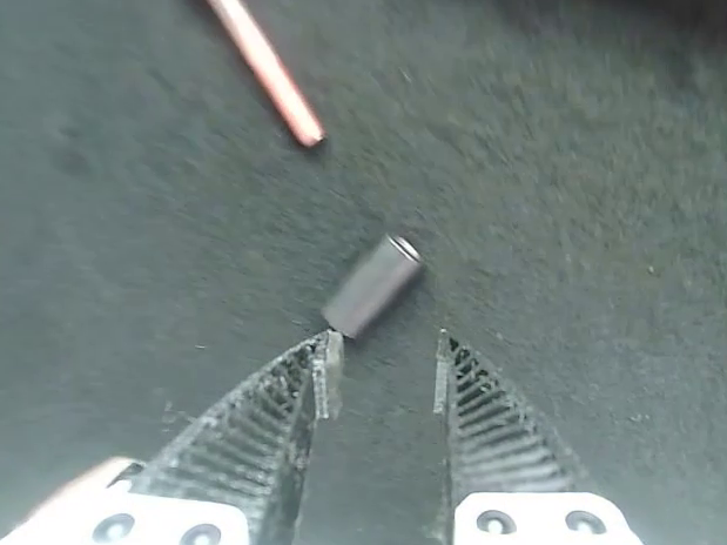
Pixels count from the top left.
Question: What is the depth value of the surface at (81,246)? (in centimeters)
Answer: 21.6

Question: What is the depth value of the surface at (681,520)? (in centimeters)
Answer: 17.0

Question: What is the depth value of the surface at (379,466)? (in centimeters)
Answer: 20.1

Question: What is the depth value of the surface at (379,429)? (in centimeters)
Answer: 19.9

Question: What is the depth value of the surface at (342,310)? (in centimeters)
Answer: 19.5

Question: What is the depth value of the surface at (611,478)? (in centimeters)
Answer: 17.6

